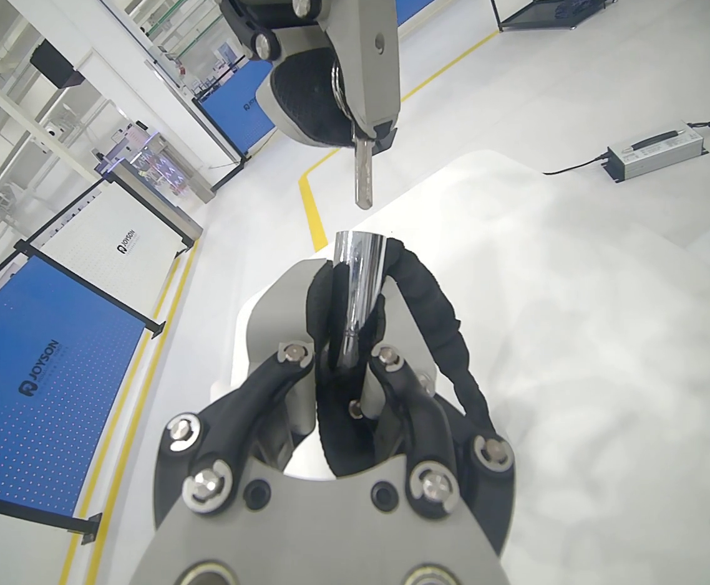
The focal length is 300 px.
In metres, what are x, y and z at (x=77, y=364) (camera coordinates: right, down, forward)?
(-1.845, 0.484, 1.754)

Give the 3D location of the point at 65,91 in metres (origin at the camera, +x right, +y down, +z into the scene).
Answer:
(-4.361, -3.062, 3.727)

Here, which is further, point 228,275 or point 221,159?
point 221,159

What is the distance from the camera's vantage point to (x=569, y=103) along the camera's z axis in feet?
4.951

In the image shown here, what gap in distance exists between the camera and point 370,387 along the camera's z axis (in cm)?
9.2

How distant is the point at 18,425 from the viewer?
1.318 metres

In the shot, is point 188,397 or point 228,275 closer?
point 188,397

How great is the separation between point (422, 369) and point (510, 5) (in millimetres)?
3939

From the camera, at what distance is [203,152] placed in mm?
4354

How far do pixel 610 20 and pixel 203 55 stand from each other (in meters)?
5.239

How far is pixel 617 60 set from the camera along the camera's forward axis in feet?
4.926

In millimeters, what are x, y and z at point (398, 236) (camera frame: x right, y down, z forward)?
(75, -97, 525)

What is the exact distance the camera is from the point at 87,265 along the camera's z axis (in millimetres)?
2157

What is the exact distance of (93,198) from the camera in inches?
100.83

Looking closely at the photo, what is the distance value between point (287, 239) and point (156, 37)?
4956mm

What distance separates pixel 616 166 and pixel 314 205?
5.783 ft

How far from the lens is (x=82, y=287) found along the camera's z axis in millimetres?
2016

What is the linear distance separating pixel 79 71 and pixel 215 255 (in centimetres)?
335.3

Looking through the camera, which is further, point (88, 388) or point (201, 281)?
point (201, 281)

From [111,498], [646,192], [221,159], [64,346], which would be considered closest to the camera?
[646,192]

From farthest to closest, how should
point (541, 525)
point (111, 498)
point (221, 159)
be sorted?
point (221, 159)
point (111, 498)
point (541, 525)

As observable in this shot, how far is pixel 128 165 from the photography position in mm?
3039

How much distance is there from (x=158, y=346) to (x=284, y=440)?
9.086ft
